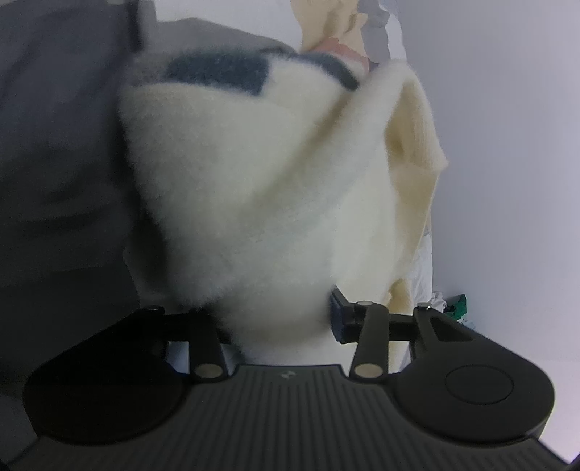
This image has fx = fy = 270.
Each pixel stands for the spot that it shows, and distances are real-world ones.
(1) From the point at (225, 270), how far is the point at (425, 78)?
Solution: 1142 mm.
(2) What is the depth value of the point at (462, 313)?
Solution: 1125 mm.
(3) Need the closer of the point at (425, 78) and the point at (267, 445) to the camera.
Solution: The point at (267, 445).
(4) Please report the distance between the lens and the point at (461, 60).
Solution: 747 mm.
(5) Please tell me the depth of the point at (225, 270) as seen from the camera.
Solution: 103 mm.
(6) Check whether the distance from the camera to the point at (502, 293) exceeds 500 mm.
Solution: Yes.
